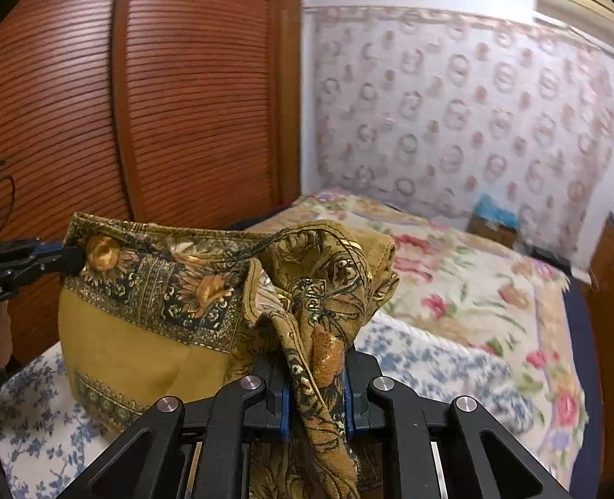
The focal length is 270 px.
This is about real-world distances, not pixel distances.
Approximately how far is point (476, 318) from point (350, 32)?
201.3 cm

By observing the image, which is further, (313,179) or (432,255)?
(313,179)

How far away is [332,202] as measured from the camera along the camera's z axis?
1.36m

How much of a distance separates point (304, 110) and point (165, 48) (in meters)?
1.55

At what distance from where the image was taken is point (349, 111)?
6.112 feet

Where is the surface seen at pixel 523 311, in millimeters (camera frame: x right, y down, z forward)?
(743, 207, 697)

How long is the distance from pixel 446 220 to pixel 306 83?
1527 mm

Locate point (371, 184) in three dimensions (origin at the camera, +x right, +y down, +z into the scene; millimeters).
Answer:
(496, -509, 2043)

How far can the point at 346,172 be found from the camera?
6.967 ft

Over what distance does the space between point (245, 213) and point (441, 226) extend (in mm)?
939

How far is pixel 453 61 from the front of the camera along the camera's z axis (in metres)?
1.27

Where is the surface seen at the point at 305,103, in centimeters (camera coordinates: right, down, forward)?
(-2.1, -119.4, 200.2)

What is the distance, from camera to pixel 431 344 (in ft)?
2.00

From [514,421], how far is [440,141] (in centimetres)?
172.4

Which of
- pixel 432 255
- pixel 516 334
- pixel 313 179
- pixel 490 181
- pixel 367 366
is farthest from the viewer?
pixel 313 179

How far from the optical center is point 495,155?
1.40 m

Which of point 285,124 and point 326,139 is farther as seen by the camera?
point 326,139

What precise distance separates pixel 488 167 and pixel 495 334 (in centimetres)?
132.9

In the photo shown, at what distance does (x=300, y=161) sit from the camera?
7.445 ft

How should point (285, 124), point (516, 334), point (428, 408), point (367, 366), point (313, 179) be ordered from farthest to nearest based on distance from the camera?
point (313, 179) > point (285, 124) > point (516, 334) > point (367, 366) > point (428, 408)

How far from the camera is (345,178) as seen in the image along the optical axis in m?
2.15

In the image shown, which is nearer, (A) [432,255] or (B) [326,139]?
(A) [432,255]

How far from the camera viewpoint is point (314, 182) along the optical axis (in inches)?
91.91
